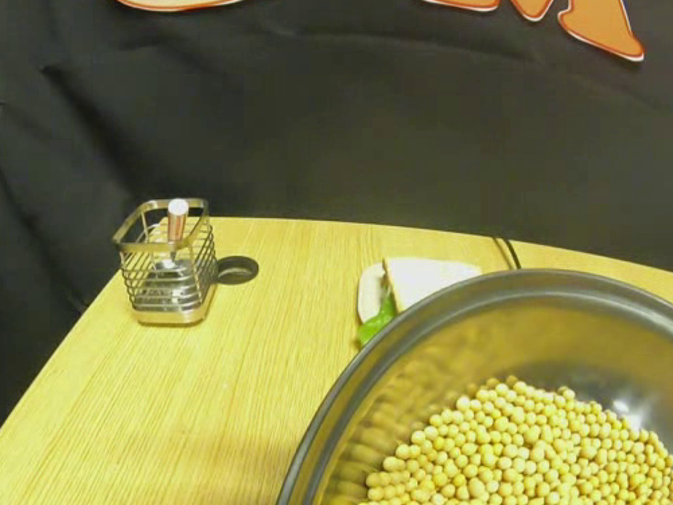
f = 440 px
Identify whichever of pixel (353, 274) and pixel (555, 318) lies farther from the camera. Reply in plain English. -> pixel (353, 274)
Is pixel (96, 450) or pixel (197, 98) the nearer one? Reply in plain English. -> Closer: pixel (96, 450)
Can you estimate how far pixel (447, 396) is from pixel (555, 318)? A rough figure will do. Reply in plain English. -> About 74 mm.
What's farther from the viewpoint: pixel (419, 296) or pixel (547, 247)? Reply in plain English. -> That would be pixel (547, 247).
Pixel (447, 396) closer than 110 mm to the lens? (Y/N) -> N
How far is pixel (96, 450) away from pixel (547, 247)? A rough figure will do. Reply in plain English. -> 622 mm or so.
